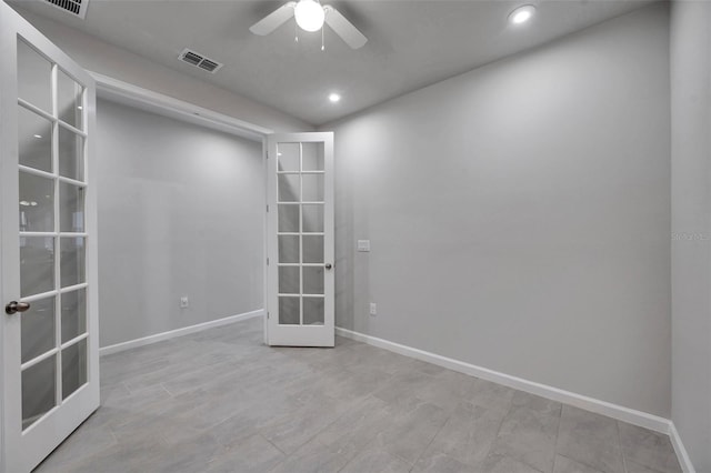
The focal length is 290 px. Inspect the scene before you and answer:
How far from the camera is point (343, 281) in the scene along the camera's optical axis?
360cm

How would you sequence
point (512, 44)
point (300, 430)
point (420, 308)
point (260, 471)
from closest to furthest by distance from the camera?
point (260, 471)
point (300, 430)
point (512, 44)
point (420, 308)

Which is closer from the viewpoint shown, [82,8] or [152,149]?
[82,8]

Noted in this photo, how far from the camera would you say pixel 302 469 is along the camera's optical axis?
60.2 inches

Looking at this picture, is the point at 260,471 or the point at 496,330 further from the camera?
the point at 496,330

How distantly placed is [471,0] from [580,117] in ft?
3.67

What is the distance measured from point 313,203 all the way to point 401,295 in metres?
1.42

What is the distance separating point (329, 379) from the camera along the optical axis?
2500 mm

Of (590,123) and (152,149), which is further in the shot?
(152,149)

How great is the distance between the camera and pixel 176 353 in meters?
3.08

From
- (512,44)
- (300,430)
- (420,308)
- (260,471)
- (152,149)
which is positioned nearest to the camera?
(260,471)

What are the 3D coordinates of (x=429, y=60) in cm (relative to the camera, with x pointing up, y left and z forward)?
(152, -64, 249)

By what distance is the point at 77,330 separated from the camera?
6.33 ft

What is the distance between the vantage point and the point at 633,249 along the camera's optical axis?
1908mm

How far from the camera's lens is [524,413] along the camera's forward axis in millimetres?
2020

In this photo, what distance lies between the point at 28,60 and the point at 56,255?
1103 mm

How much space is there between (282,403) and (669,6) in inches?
145

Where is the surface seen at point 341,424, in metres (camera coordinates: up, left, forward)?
(-1.24, 0.09, 1.90)

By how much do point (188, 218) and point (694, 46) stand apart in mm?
4636

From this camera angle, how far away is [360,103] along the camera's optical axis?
3.29 meters

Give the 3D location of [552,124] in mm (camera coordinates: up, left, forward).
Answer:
(851, -1502, 2195)

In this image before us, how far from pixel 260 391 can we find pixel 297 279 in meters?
1.25

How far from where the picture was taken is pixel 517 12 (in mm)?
1930
